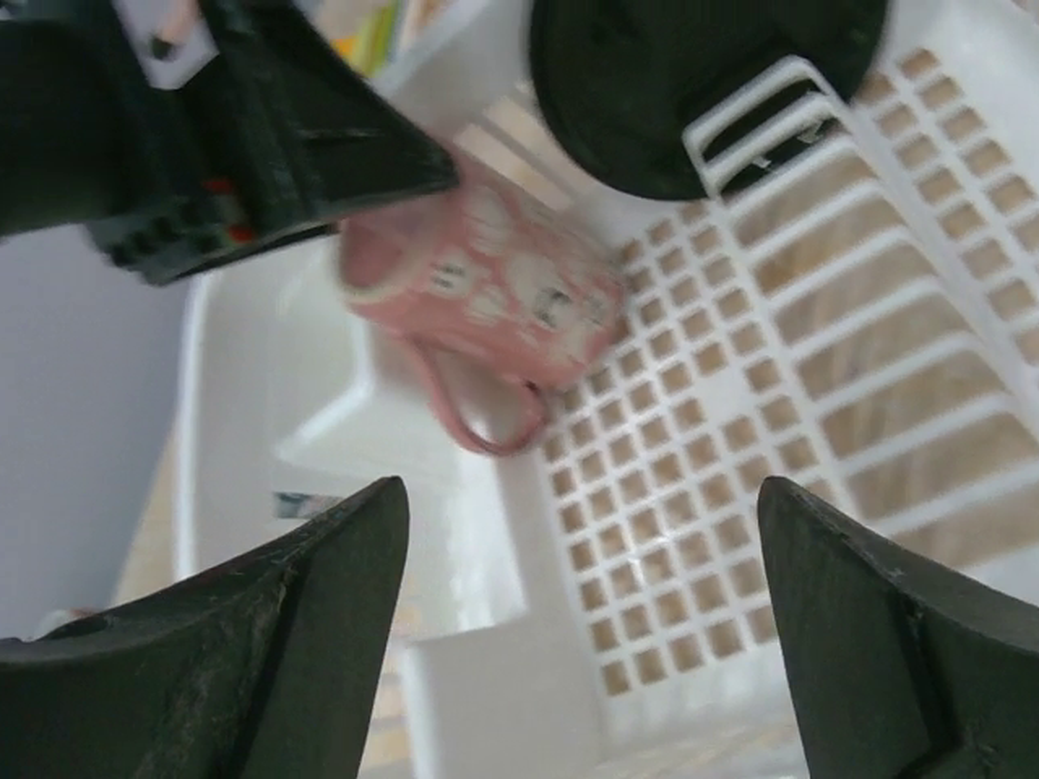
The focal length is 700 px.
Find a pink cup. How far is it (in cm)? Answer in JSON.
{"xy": [479, 279], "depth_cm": 28.4}
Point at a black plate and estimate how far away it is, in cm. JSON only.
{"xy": [638, 60], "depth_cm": 29.1}
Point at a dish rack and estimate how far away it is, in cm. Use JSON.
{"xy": [958, 328], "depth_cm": 27.6}
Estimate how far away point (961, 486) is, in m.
0.263
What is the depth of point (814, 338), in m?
0.307
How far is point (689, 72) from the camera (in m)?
0.300
